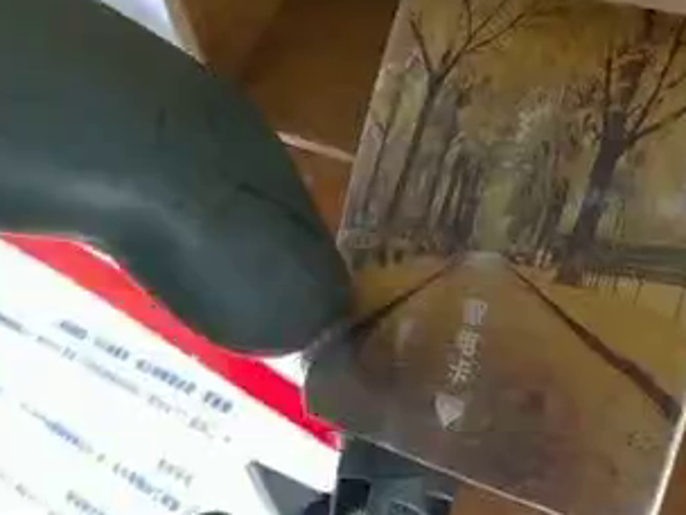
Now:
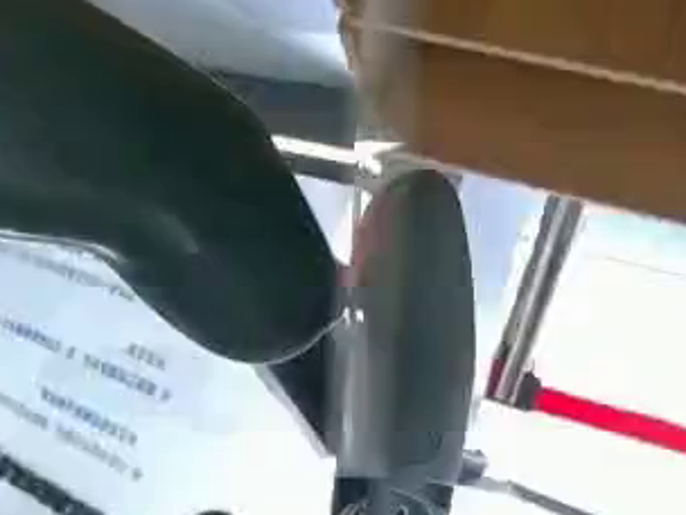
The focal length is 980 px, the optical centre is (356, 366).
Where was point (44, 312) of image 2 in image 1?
[81, 419]
